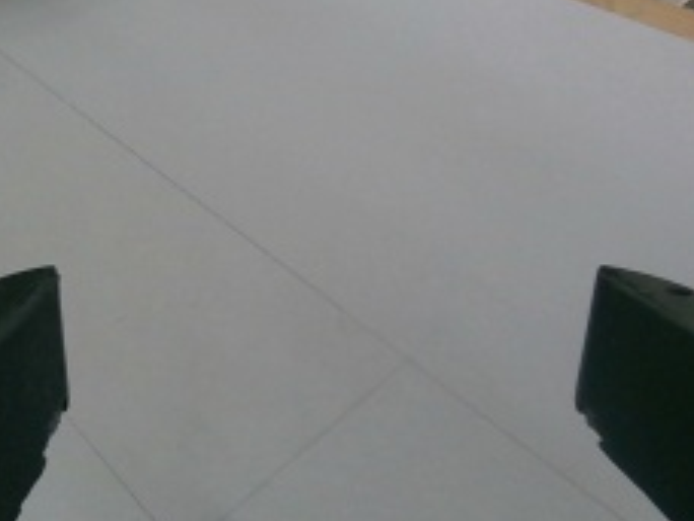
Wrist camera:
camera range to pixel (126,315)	0.219m
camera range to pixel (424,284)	0.246m
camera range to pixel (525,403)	0.215m
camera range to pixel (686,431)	0.085m
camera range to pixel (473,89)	0.347m
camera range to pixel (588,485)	0.197m
